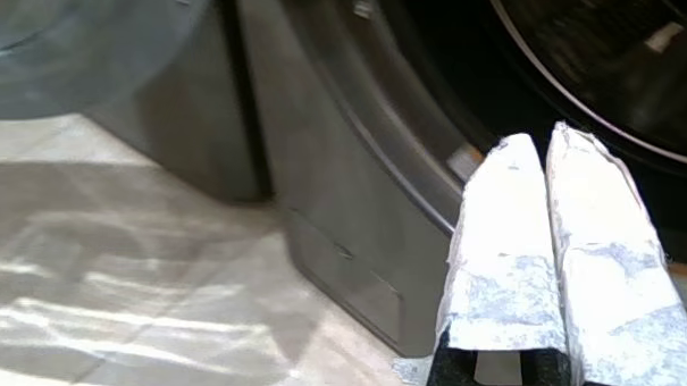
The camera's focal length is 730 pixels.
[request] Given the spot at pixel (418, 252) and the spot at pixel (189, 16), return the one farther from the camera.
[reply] spot at pixel (418, 252)
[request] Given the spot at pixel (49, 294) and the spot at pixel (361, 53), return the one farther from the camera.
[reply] spot at pixel (49, 294)
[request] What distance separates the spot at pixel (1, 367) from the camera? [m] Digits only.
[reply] 0.894
